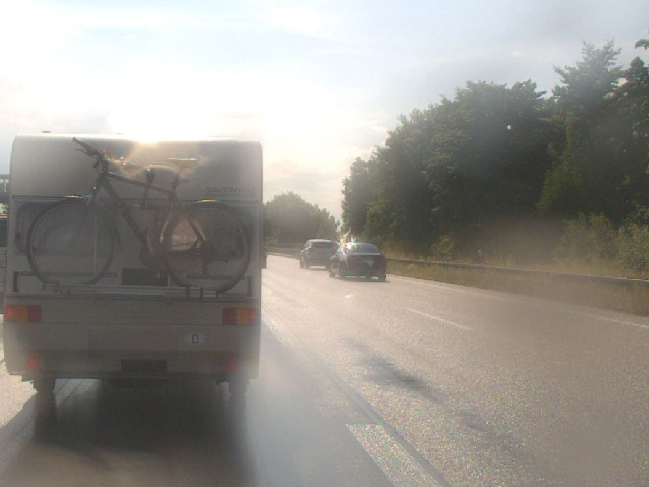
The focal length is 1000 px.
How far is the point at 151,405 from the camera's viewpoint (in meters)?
8.80

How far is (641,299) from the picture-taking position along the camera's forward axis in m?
24.1

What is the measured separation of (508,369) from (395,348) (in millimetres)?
2451

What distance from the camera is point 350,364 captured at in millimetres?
12599

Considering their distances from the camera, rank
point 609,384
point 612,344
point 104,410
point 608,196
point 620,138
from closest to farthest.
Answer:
1. point 104,410
2. point 609,384
3. point 612,344
4. point 608,196
5. point 620,138

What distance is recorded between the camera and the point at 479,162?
47.6m

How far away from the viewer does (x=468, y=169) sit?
4945 centimetres

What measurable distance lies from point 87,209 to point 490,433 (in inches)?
145

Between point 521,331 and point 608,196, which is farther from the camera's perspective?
point 608,196

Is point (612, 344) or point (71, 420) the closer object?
point (71, 420)

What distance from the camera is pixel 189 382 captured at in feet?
27.5

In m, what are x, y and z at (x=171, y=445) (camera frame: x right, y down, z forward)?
(-1.25, 1.57, 8.04)

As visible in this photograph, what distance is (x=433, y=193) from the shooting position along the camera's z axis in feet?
209

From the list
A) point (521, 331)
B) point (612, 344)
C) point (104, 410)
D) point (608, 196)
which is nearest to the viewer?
point (104, 410)

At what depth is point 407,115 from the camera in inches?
2630

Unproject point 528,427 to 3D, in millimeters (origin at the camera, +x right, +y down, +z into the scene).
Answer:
(1720, 1488, 8658)

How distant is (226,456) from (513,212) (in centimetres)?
3933

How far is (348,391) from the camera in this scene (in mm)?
10397

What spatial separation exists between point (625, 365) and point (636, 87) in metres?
16.4

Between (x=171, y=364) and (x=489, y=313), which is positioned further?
(x=489, y=313)

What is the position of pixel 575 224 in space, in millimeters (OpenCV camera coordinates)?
(9344, -674, 38267)

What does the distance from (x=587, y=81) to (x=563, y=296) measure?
1750 cm

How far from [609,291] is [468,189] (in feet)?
87.0
